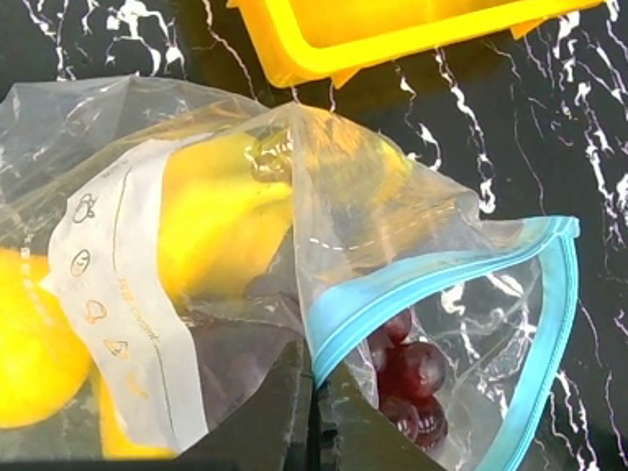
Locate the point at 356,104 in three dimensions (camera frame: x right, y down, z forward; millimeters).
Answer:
(26, -80, 398)

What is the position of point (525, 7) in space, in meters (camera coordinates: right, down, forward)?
(0.124, -0.133, 0.382)

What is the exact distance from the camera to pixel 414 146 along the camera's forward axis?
40.8cm

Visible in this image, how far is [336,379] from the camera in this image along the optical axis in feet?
0.409

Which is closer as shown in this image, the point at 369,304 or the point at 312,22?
the point at 369,304

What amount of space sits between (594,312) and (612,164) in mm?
114

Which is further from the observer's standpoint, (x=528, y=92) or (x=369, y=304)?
(x=528, y=92)

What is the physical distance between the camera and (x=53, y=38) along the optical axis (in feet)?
1.095

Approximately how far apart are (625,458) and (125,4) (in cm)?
43.2

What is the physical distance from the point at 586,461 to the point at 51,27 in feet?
1.373

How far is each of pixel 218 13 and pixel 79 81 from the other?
0.297ft

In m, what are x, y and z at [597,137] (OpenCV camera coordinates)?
(0.210, -0.073, 0.474)

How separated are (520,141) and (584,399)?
182mm

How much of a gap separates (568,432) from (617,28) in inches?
12.30

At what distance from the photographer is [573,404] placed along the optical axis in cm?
42.2

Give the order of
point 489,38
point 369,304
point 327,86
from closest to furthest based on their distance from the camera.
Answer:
1. point 369,304
2. point 327,86
3. point 489,38

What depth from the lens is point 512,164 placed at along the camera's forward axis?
0.438m

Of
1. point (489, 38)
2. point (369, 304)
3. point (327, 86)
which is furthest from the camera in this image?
point (489, 38)

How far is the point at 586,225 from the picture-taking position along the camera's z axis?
1.492ft

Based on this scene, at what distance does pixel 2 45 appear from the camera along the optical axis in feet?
1.062

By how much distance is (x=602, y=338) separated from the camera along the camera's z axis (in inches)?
17.42

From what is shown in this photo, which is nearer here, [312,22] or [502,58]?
[312,22]

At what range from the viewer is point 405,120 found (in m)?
0.410
